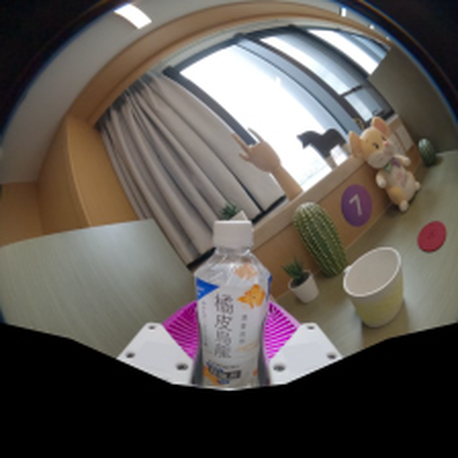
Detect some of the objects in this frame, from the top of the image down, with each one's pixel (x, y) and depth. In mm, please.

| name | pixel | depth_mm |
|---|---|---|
| black horse figurine | [324, 144] | 463 |
| wooden hand model | [262, 156] | 518 |
| gray curtain | [176, 162] | 755 |
| purple round sign | [356, 201] | 400 |
| small potted succulent | [230, 211] | 471 |
| green cactus | [315, 227] | 343 |
| small potted succulent | [303, 285] | 342 |

